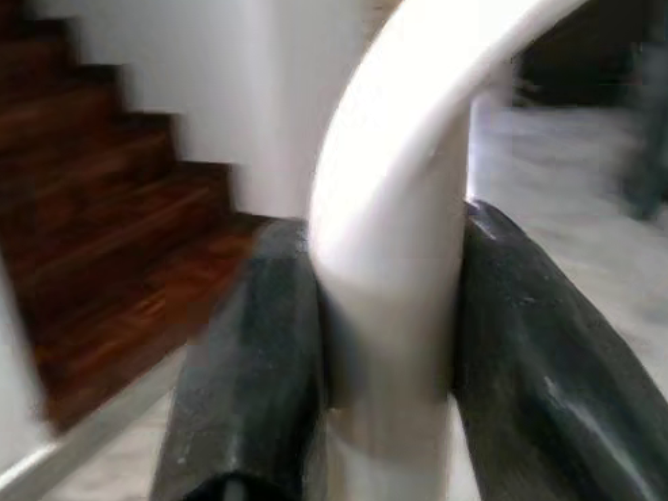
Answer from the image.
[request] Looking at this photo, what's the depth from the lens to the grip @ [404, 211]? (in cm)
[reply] 6.4 centimetres
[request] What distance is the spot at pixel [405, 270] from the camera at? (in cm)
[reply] 6.8 centimetres
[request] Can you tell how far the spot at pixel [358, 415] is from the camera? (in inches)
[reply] 3.3 inches
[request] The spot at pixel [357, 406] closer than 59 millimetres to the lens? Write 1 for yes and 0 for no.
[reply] 0
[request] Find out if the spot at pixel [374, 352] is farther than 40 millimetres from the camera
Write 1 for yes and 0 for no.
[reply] 1
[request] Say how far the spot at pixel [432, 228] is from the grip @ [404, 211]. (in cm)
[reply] 0.5 centimetres
